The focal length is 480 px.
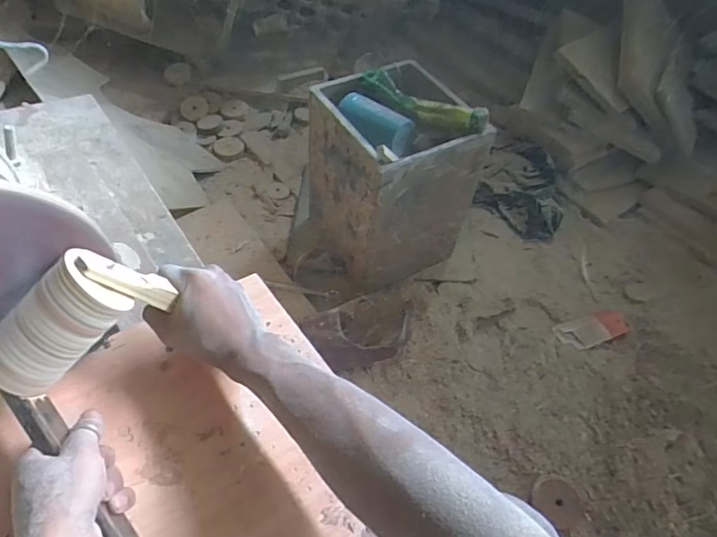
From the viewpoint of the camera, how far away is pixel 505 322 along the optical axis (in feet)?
2.980

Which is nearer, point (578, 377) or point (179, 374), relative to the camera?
point (179, 374)

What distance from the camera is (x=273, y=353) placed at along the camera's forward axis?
0.393 meters

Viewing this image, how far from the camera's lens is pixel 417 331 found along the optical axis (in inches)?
34.33

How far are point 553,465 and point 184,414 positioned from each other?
590 mm

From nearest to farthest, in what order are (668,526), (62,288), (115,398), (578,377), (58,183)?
(62,288)
(115,398)
(58,183)
(668,526)
(578,377)

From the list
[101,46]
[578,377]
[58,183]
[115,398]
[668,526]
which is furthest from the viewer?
[101,46]

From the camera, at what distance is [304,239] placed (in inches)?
38.01

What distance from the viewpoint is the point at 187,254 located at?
1.941ft

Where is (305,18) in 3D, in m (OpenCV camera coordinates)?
(-0.176, -0.811, 1.541)

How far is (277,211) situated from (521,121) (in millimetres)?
721

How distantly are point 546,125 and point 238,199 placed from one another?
2.574 ft

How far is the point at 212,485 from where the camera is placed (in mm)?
393

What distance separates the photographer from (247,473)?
40.5 centimetres

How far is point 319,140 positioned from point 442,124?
206 millimetres

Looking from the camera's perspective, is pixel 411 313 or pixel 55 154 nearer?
pixel 55 154

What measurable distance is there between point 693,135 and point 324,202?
978 millimetres

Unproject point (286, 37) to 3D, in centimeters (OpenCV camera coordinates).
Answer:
(-24.1, -76.2, 156.0)

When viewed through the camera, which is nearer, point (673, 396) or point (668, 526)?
point (668, 526)

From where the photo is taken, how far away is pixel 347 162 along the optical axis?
75.4cm

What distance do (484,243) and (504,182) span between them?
0.950 ft

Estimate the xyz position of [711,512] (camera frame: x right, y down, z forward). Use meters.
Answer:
(0.523, 0.365, 0.767)

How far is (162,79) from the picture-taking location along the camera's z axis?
1280mm
